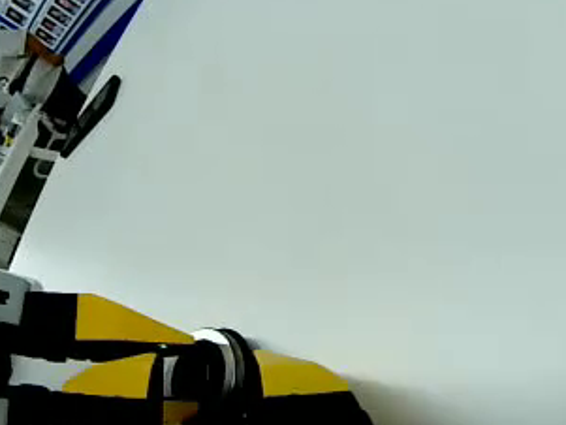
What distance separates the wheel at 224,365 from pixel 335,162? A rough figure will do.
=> approx 10 centimeters
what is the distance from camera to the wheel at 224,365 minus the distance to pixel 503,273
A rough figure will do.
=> Around 3 centimeters deeper.
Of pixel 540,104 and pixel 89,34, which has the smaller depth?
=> The closer one is pixel 540,104.
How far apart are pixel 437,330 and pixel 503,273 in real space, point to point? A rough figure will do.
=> roughly 3 centimeters
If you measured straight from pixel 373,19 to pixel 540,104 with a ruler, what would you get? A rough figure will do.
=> The distance is about 12 centimeters.
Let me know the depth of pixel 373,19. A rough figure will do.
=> Around 20 centimeters.
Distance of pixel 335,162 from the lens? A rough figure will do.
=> 18 centimeters, roughly.
